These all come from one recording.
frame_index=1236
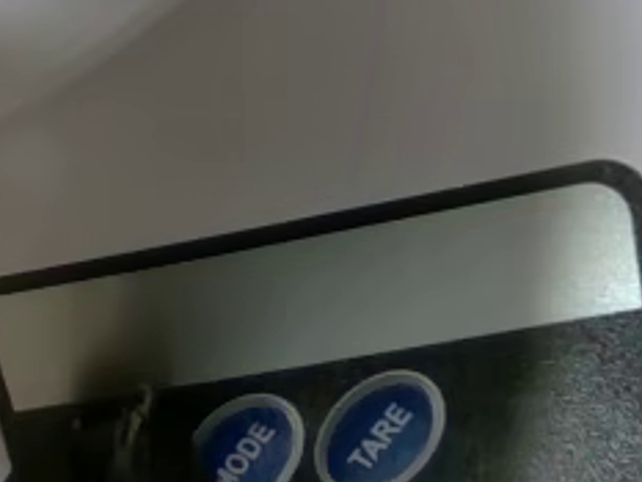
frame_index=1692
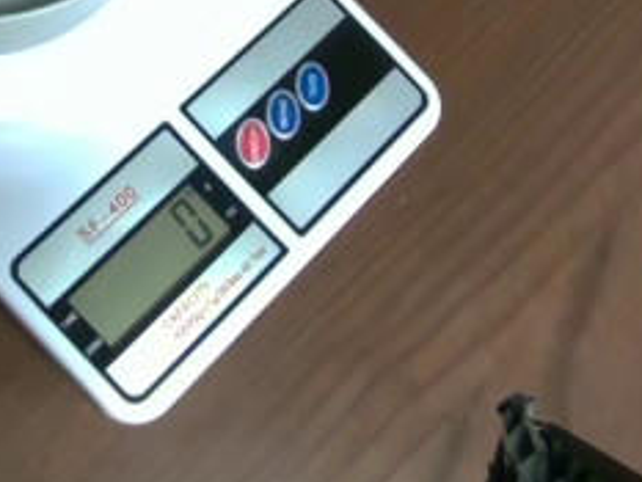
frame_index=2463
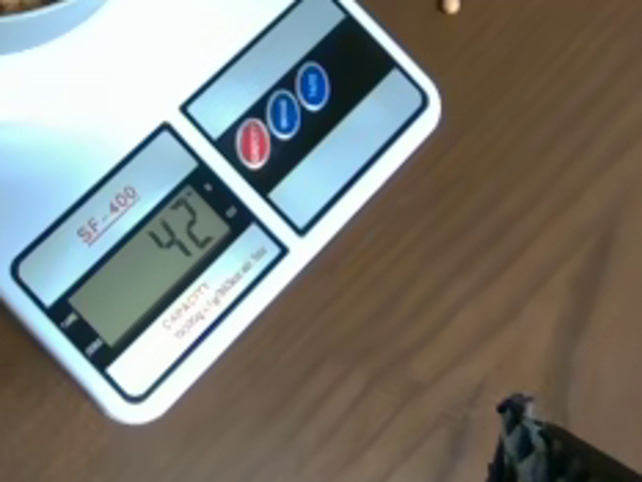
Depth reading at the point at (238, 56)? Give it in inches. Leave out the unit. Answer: 11.3
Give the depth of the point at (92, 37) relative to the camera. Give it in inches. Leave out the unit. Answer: 10.6
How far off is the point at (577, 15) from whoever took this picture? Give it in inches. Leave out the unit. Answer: 13.9
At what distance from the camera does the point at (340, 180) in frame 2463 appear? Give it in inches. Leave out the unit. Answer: 11.6
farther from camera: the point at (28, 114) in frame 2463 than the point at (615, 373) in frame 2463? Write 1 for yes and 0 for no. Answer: 0
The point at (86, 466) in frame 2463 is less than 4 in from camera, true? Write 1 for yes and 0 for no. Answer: 0
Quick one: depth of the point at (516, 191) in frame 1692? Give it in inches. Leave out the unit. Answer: 12.9
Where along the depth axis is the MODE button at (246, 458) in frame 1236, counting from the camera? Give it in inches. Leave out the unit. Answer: 3.8
